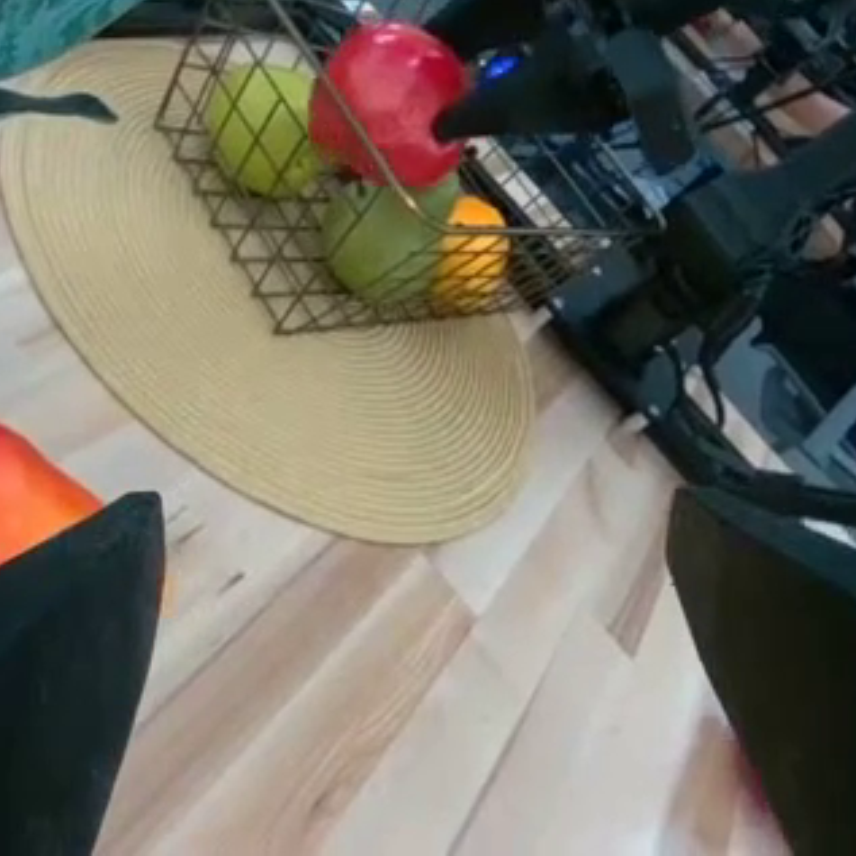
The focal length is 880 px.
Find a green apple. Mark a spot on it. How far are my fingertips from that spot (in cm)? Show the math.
Where the fingertips would meet: pixel (418, 532), depth ~ 11.0 cm
Green apple: pixel (260, 95), depth ~ 48.9 cm
Ahead = object depth - fingertip depth = 48.9 - 11.0 = 37.9 cm
Right of the fingertips ~ -5.3 cm
Down from the fingertips ~ -17.7 cm
Straight-line distance = sqrt(ahead**2 + right**2 + down**2) = sqrt(37.9**2 + (-5.3)**2 + (-17.7)**2) = 42.2 cm
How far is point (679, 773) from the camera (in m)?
0.46
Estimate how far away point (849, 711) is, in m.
0.07
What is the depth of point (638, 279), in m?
0.67
